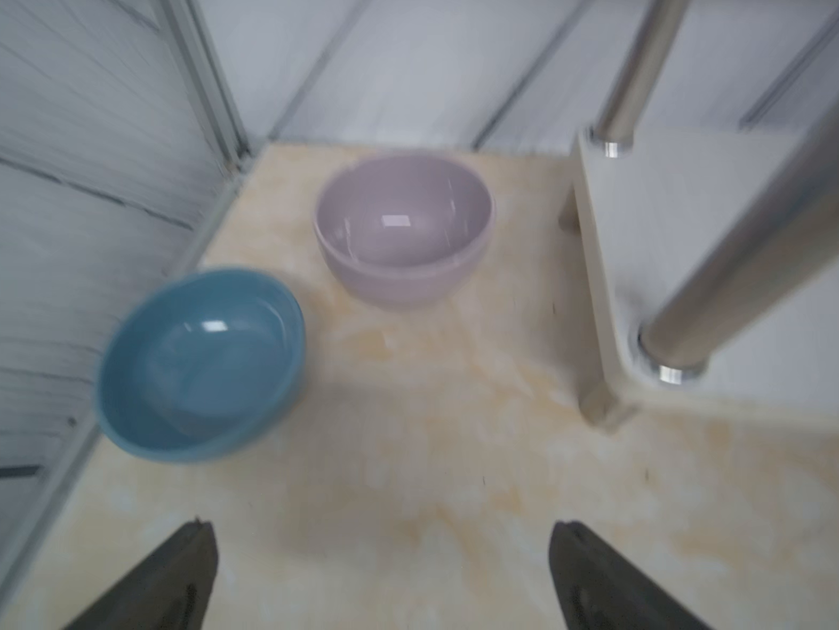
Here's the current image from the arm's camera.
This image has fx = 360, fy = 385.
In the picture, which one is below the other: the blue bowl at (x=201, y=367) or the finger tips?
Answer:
the finger tips
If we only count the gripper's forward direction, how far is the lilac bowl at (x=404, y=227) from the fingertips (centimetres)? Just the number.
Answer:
20.6
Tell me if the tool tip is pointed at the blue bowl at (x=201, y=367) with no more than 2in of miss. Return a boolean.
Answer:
false
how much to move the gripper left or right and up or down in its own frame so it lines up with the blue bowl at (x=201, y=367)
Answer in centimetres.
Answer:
left: 11.0, down: 3.7
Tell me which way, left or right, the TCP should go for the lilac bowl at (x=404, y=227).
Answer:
right
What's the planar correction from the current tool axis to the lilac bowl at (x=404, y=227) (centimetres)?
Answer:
right: 2.4, up: 3.1
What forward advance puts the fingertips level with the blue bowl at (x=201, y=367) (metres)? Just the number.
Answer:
0.133
